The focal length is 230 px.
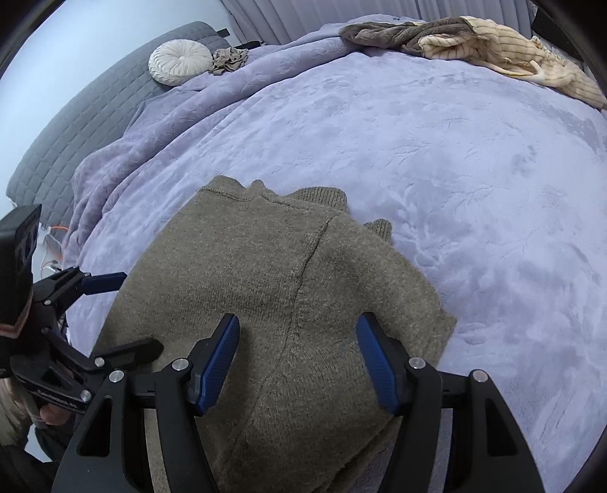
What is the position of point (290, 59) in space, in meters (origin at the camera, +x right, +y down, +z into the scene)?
(-0.016, -0.487, 0.412)

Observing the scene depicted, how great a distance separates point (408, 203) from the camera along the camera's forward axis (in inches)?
6.39

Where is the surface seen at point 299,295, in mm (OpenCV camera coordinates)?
(1, 19, 122)

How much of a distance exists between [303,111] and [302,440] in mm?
367

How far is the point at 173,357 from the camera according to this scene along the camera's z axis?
0.414ft

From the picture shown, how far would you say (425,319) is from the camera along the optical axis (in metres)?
0.095

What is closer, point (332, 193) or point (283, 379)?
point (283, 379)

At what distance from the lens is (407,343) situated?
9.2 cm

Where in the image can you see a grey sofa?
(95, 110)

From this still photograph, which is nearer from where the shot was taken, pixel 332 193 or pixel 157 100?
pixel 332 193

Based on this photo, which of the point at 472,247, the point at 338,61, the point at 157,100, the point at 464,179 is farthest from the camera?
the point at 157,100

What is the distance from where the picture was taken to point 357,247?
12.2 centimetres

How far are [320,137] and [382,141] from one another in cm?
7.7

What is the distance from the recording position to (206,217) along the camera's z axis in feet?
0.598

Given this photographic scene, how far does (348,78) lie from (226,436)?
0.473 meters

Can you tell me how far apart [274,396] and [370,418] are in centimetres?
4.6

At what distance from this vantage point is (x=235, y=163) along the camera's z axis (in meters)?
0.288

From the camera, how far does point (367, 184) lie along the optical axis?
187 mm
